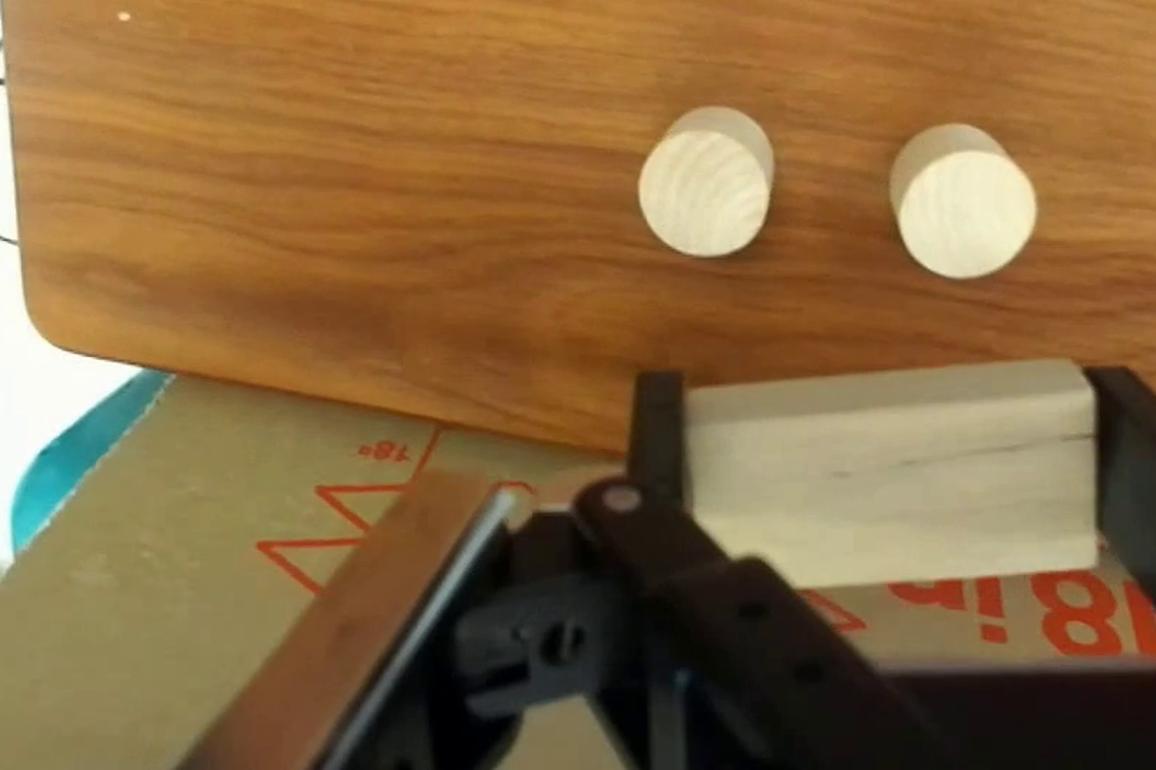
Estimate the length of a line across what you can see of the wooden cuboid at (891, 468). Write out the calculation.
Actual size: about 3.2 cm
Endpoints: (884, 372), (900, 581)
Size in the image = sqrt((900 - 884)^2 + (581 - 372)^2) = 210 px
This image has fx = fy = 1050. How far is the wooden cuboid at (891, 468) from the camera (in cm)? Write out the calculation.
Distance from the camera = focal length * actual size / size in the image = 1050 * 3.2 / 210 = 16.0 cm
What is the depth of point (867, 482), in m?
0.16
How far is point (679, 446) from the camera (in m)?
0.14
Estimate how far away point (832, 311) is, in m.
0.28
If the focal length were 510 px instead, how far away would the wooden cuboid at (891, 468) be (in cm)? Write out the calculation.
Distance from the camera = focal length * actual size / size in the image = 510 * 3.2 / 210 = 7.8 cm
